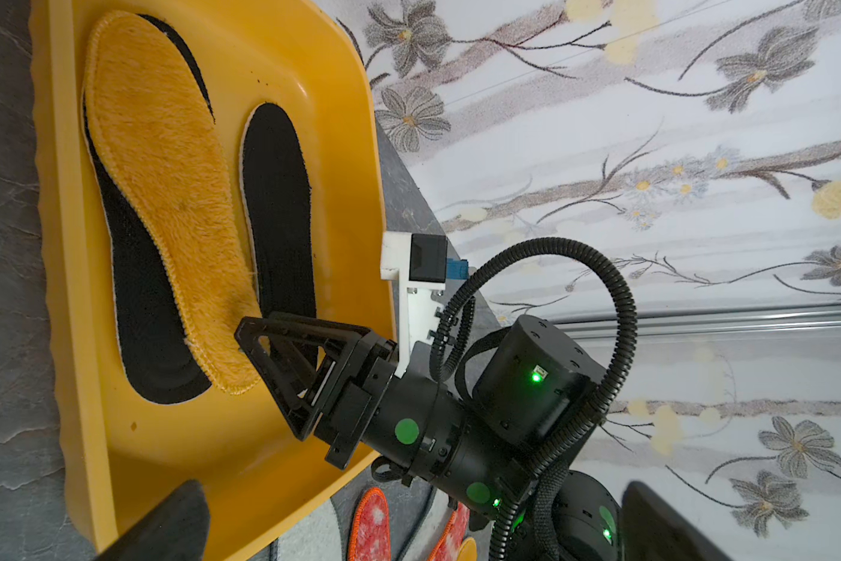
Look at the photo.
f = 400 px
Robot, how far forward along the tool axis is the black insole near column 137, row 308 from your fingertips? Answer in a sentence.
That'd be 0.14 m.
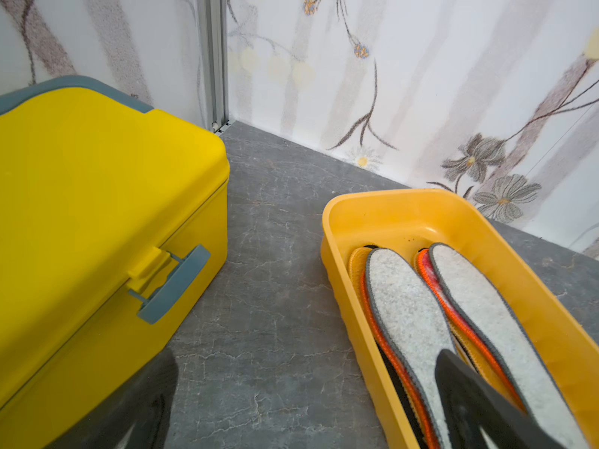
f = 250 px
Robot, how far forward along the tool axis is the taller yellow lidded box near column 60, row 214 from your fingertips? Answer in a sentence.
That'd be 0.05 m.
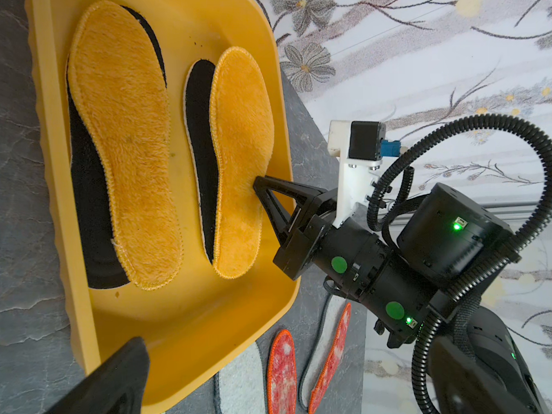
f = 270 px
Robot, how far forward along the tool axis is the orange-yellow insole near column 126, row 147 from your fingertips? Answer in a sentence.
That'd be 0.15 m.
